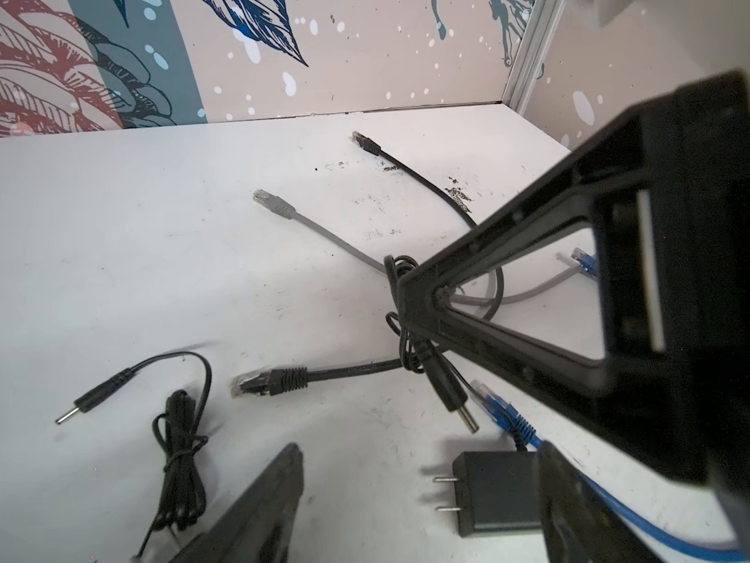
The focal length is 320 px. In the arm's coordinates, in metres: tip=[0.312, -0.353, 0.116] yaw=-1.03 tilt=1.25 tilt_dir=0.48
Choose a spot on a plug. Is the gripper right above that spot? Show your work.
Plug: pixel (494, 482)
Going straight down, the gripper lands at: (375, 525)
Offset right in the image ≈ 0.061 m
Offset up in the image ≈ 0.016 m
Image right, in the arm's axes = (cos(yaw), sin(yaw)) = (cos(-1.03), sin(-1.03)) = (0.515, -0.857)
Image up, in the arm's axes = (-sin(yaw), cos(yaw)) = (0.857, 0.515)
Move = offset right × image right + offset up × image up = 0.061 × (0.515, -0.857) + 0.016 × (0.857, 0.515) = (0.045, -0.044) m
New position = tip + move = (0.312, -0.353) + (0.045, -0.044) = (0.357, -0.397) m
Length of the move = √(0.045² + (-0.044)²) = 0.063 m
Lined up (within 0.02 m)? 0.063 ≥ 0.02, so no
